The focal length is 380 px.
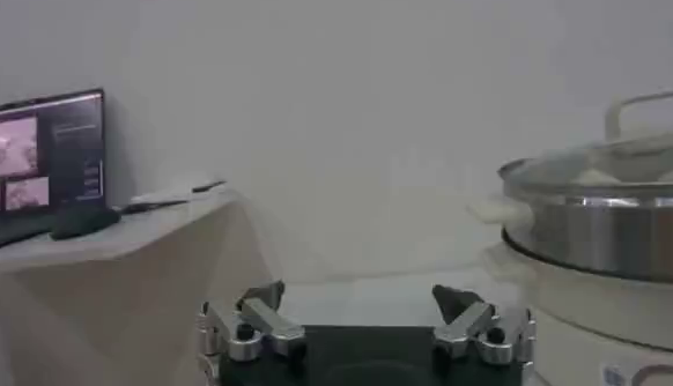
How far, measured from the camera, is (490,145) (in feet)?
2.281

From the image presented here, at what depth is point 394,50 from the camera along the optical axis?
0.693 metres

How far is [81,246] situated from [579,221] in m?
0.541

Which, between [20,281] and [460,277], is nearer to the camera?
[460,277]

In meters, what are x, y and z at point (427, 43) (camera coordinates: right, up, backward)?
(0.163, 0.269, -0.682)

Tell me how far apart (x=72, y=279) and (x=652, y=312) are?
1.010m

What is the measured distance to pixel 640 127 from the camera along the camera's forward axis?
25.61 inches

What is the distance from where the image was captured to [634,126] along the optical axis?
0.653 meters

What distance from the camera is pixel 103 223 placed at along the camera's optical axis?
57.7 cm

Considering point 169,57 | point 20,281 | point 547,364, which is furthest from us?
point 20,281

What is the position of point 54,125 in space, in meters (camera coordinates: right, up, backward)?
(-0.583, 0.140, -0.793)

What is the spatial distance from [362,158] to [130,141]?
49.0 cm

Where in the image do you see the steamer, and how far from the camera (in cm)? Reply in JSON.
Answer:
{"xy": [621, 232], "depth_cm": 28.3}

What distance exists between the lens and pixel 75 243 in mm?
501

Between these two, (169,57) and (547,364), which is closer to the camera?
(547,364)

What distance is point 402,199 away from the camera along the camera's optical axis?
73.7 centimetres

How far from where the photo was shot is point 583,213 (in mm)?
303

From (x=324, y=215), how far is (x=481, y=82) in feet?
1.258
